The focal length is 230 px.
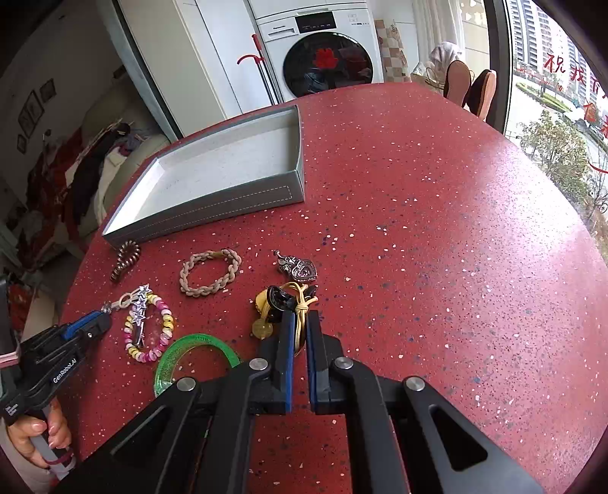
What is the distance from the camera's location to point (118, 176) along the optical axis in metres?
0.81

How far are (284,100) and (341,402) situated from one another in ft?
4.46

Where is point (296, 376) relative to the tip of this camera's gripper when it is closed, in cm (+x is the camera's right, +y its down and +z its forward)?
(-0.2, 3.4, 0.0)

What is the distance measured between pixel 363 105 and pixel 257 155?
0.23 metres

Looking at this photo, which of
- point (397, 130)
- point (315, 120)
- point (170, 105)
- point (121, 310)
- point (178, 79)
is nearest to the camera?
point (121, 310)

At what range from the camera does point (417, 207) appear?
0.591 ft

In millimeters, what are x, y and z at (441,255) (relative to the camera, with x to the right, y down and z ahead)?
(106, -3, 149)

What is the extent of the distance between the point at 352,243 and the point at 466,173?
159 millimetres

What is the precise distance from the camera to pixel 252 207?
0.22 metres

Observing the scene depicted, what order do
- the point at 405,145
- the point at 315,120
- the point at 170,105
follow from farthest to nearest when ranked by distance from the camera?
1. the point at 170,105
2. the point at 315,120
3. the point at 405,145

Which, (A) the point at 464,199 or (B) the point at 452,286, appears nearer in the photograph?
(B) the point at 452,286

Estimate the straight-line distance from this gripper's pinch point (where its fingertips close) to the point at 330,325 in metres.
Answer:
0.03

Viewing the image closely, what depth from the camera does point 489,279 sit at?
0.415ft

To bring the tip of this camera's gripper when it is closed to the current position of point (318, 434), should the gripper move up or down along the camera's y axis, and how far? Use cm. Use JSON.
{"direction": "down", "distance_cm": 6.3}

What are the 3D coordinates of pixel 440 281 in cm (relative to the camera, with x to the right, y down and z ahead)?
(9.9, 1.5, 13.9)

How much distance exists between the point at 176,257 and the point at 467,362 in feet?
0.88

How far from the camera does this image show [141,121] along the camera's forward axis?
103.6 cm

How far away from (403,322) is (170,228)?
0.809 feet

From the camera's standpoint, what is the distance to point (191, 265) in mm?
201

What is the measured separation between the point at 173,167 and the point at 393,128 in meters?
0.38

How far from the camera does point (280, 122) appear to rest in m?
0.33

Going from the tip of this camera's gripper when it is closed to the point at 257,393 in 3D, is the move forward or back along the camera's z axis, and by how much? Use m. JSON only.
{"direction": "back", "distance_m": 0.064}

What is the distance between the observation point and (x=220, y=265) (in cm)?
19.8

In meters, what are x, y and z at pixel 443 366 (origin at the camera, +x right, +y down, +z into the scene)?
(0.086, 0.063, 0.108)

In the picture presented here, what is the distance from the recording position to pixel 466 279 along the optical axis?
0.13m

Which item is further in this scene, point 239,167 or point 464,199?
point 239,167
